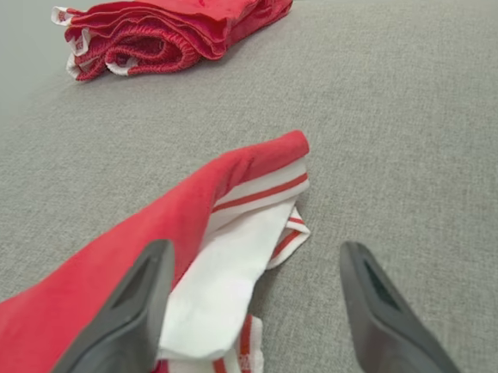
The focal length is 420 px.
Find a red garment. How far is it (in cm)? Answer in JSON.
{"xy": [150, 33], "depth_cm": 33.4}
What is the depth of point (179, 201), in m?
0.158
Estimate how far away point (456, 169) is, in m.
0.222
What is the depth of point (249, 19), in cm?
37.4
